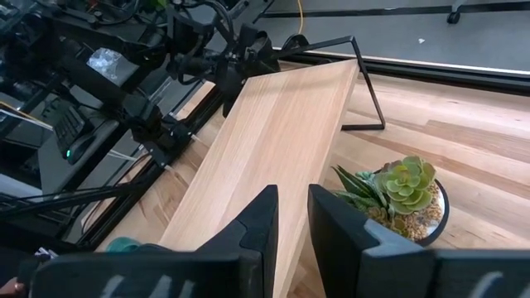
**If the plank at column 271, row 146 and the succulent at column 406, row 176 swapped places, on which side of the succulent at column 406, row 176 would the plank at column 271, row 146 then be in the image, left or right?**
Right

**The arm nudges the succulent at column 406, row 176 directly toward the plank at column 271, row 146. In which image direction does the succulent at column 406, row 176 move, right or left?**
Left

